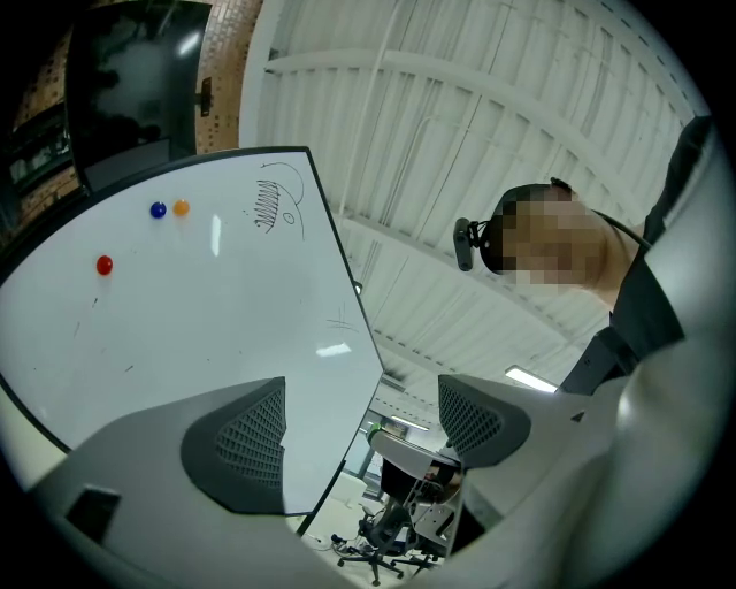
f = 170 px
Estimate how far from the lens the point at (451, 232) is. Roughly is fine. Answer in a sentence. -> The point at (451, 232) has a depth from the camera of 58 inches.
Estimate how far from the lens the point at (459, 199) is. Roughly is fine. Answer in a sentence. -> The point at (459, 199) has a depth from the camera of 50 inches.
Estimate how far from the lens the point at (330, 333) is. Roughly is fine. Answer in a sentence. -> The point at (330, 333) has a depth from the camera of 23 inches.
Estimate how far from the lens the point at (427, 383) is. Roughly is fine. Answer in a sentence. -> The point at (427, 383) has a depth from the camera of 127 inches.
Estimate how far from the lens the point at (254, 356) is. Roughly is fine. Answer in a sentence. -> The point at (254, 356) has a depth from the camera of 14 inches.
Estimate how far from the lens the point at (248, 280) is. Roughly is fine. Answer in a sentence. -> The point at (248, 280) has a depth from the camera of 13 inches.
